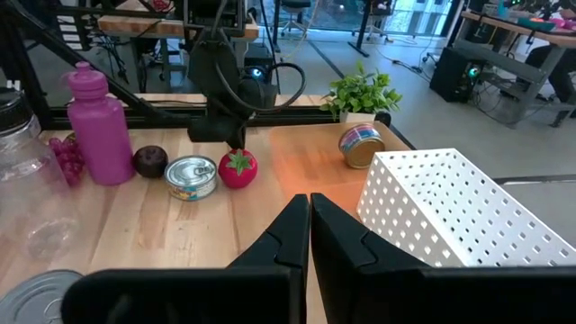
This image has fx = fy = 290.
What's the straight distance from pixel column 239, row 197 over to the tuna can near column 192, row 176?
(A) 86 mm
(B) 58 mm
A
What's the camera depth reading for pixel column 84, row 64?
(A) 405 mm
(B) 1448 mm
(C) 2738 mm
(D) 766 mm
A
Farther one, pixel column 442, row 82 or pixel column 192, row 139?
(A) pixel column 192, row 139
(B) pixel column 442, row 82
B
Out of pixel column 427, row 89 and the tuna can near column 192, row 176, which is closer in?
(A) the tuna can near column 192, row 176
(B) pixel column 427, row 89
A
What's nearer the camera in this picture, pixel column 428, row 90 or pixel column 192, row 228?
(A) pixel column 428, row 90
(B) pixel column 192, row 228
B
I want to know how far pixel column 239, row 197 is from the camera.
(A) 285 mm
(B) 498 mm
B
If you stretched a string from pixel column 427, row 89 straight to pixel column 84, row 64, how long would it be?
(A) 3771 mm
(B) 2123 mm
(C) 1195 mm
A
